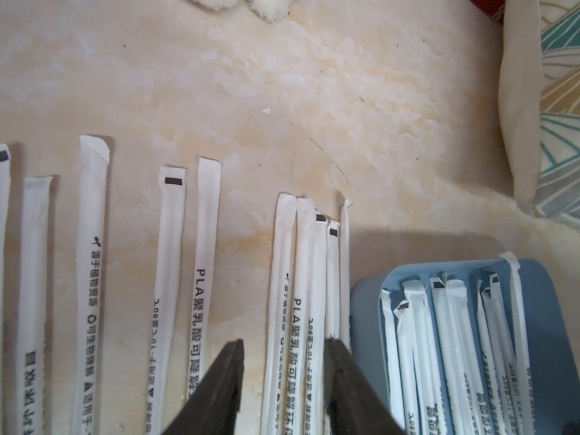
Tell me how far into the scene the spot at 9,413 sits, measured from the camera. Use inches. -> 4.2
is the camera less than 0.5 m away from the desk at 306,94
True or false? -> true
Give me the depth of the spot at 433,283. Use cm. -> 21.3
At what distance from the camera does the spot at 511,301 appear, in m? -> 0.224
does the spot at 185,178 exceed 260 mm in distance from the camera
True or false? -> false
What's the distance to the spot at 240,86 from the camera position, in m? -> 0.186
